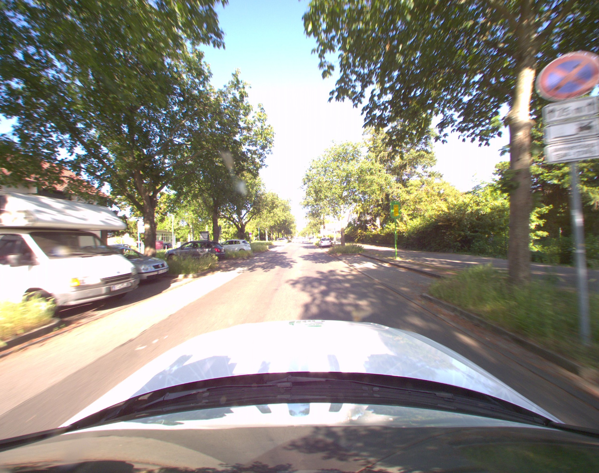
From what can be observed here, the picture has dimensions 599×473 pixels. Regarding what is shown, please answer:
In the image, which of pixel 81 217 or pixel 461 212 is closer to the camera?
pixel 81 217

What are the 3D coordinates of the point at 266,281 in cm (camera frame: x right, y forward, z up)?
(-132, 792, -162)

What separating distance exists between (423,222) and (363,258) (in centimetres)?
599

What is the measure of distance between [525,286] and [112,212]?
32.8ft

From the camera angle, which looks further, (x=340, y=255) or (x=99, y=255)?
(x=340, y=255)

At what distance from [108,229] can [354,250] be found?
16.0 metres

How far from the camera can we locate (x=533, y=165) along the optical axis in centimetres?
1432

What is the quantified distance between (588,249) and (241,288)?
12.5 metres

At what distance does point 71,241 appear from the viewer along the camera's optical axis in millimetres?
6316

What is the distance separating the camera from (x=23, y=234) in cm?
478

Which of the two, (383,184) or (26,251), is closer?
(26,251)

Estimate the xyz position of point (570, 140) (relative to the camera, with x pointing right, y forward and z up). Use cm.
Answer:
(342, 287, 119)

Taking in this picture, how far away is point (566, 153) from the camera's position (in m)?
2.92

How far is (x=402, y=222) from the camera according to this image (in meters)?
25.5

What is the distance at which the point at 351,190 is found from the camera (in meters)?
24.4

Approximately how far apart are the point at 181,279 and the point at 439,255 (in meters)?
13.7

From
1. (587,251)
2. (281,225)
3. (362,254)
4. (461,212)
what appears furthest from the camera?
(281,225)

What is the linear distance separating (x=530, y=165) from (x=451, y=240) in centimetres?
896

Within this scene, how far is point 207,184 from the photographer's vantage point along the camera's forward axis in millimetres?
13025

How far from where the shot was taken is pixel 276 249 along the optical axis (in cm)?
3014

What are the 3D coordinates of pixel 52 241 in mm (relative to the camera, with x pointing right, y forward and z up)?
(-6527, 5833, -150)

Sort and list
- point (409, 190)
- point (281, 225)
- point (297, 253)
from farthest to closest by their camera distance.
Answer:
point (281, 225)
point (409, 190)
point (297, 253)

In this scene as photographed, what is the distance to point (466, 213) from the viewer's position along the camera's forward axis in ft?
43.2
